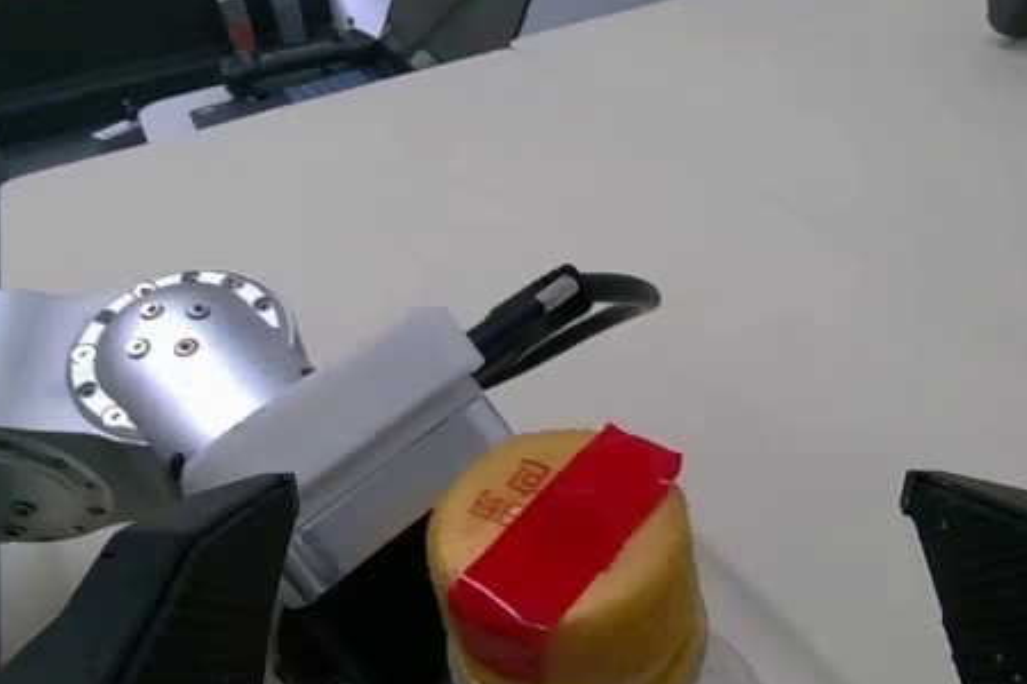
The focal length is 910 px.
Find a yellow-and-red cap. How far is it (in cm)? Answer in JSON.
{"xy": [566, 563], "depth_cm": 9.8}
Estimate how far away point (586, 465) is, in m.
0.107
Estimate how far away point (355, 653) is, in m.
0.159
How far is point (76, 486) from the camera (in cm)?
22.9
